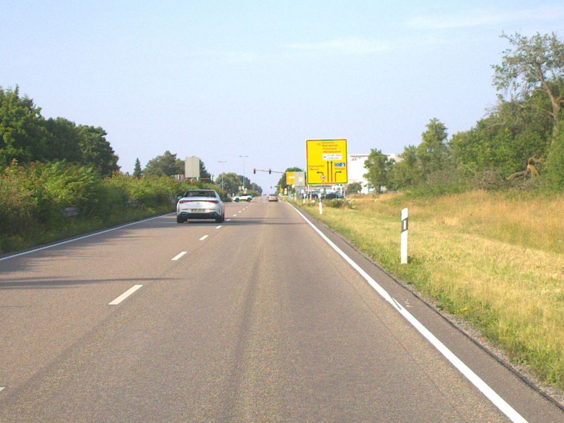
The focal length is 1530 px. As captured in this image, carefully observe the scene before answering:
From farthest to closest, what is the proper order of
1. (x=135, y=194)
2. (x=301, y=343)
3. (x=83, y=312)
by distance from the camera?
(x=135, y=194) → (x=83, y=312) → (x=301, y=343)

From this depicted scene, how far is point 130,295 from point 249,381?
946cm

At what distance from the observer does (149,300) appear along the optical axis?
66.9 feet

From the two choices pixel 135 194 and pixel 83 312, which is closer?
pixel 83 312

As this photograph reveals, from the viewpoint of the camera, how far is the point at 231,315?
59.9 feet

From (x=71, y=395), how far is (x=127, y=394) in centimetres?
42

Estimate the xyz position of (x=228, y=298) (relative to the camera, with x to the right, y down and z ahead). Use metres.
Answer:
(-0.72, 1.17, 20.74)

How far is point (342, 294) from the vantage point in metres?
21.9

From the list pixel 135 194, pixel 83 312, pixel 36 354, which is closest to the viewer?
pixel 36 354

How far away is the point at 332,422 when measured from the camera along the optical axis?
1006 centimetres

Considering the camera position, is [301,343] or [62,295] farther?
[62,295]

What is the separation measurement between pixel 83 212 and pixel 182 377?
1592 inches

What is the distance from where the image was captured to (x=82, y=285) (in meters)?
23.6

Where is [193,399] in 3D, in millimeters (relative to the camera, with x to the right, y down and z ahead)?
(-634, 1344, 11045)

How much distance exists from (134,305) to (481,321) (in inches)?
176

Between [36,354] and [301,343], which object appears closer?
[36,354]

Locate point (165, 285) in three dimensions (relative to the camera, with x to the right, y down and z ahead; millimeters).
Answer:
(-1787, 1132, 23693)

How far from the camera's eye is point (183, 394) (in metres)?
11.4

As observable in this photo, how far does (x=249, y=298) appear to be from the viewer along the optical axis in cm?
2077

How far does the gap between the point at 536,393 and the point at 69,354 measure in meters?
4.50

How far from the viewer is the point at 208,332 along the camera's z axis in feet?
52.8

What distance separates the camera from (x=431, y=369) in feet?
42.6

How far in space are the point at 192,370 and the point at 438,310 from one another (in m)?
7.16
